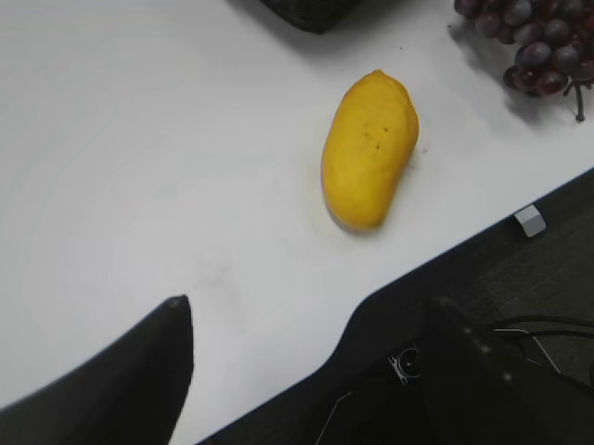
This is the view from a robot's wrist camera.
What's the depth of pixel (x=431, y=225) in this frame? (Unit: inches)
13.1 inches
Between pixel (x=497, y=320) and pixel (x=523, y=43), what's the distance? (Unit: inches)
37.5 inches
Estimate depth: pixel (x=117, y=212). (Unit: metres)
0.326 metres
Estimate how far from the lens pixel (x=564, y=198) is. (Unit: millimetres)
1264 millimetres
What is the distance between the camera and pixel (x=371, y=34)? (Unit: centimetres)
40.0 centimetres
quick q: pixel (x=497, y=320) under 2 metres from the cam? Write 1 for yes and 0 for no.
1
